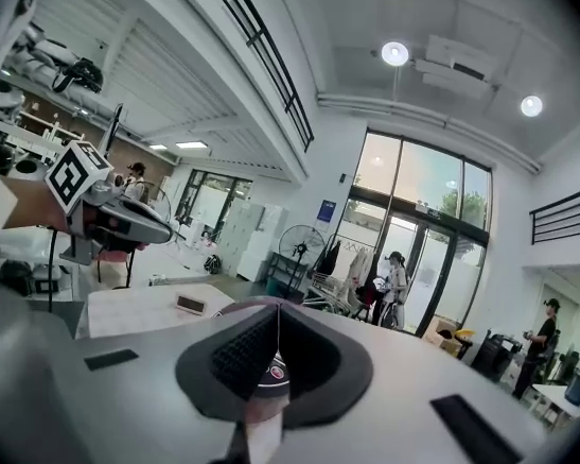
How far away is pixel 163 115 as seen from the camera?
2.401 metres

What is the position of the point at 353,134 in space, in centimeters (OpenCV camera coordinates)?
(159.7, -239.6, 346.9)

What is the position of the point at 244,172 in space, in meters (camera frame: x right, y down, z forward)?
(-1.314, -1.726, 4.366)

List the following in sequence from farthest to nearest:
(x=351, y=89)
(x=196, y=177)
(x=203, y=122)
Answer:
(x=196, y=177), (x=351, y=89), (x=203, y=122)

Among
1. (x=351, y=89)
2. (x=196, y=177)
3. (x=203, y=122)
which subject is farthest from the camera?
(x=196, y=177)

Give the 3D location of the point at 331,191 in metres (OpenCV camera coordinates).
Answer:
(0.922, -0.891, 3.451)

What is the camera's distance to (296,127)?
9.804 ft

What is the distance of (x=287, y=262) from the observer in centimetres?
339.6

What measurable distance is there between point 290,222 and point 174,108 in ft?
11.084

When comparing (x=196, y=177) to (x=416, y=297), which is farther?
(x=196, y=177)

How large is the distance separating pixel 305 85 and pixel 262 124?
2.219 metres

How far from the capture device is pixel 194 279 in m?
2.694

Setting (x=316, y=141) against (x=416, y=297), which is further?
(x=316, y=141)

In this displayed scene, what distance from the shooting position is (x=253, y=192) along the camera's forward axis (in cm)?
412.7

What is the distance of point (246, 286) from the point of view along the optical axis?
9.651 feet

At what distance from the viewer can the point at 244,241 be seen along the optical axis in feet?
11.501

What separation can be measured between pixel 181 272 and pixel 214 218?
2289 mm

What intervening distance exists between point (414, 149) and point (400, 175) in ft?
2.997

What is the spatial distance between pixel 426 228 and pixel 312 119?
3751 mm

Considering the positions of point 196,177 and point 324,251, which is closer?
point 324,251

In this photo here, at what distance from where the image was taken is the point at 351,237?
3.405 meters

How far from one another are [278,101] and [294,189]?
2091 millimetres

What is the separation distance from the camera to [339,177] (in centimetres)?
343.8
